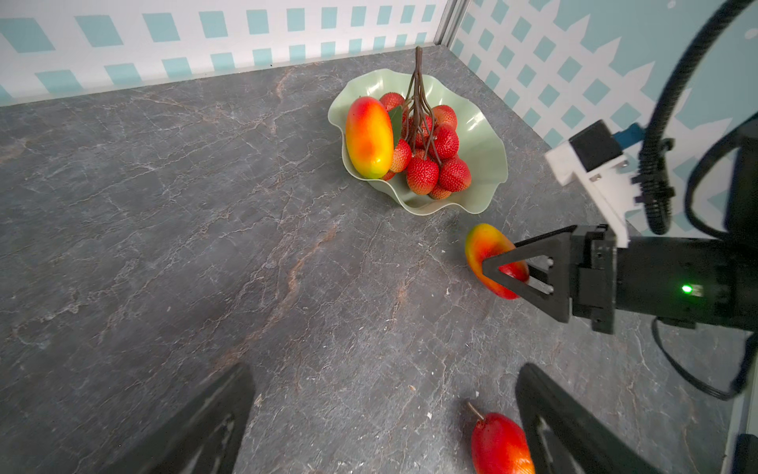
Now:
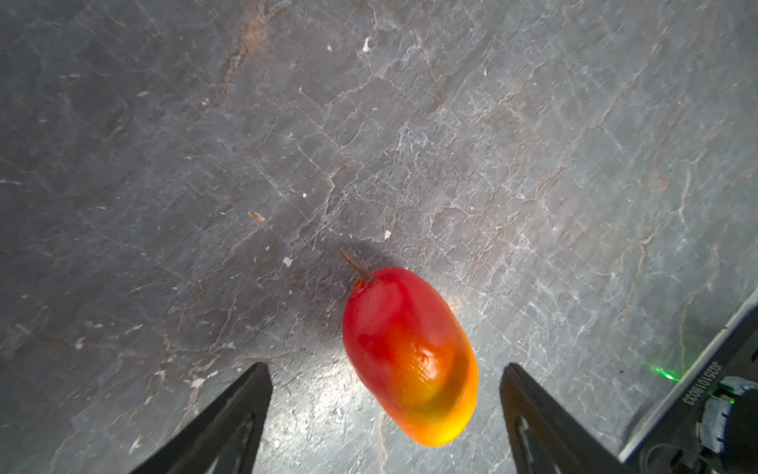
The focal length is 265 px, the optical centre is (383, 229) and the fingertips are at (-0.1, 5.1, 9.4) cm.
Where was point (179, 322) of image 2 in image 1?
[380, 460]
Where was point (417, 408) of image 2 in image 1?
out of view
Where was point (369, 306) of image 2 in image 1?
[486, 437]
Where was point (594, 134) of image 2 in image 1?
[570, 320]
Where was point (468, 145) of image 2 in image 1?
[506, 335]
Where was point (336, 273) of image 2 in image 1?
[455, 422]
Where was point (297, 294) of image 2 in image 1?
[437, 437]
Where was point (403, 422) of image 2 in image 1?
out of view
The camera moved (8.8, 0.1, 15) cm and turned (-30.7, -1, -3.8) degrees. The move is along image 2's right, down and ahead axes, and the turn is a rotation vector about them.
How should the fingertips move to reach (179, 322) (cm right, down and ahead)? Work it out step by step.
Match in image 1: (380, 460)
Lens distortion: small
Corrected for the turn = (380, 460) rotated by (30.7, 1, 3.8) degrees = (377, 277)
Parallax in x = 377 − 179 = 198 px
Pixels from centre = 377 − 383 = -6 px
Depth = (focal length × move right − pixels from centre × move ahead) / parallax = (265 × 8.8 − (-6) × 15) / 198 = (2332 − (-90)) / 198 = 2422 / 198 = 12.2 cm
Right of the camera ≈ -9.4 cm
Down from the camera ≈ 4.0 cm
Offset = (right, down, depth) − fingertips = (-9.4, 4.0, 12.2) − (-0.1, 5.1, 9.4) = (-9.3, -1.1, 2.8) cm
Between the fingers? no
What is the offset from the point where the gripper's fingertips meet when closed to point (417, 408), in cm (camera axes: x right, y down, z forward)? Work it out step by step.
Match in image 1: out of view, so can't triangulate
Depth ≈ 10.3 cm
Right of the camera ≈ 1.3 cm
Down from the camera ≈ 6.5 cm
Offset = (right, down, depth) − fingertips = (1.3, 6.5, 10.3) − (-0.1, 5.1, 9.4) = (1.4, 1.4, 0.9) cm
Between the fingers? maybe
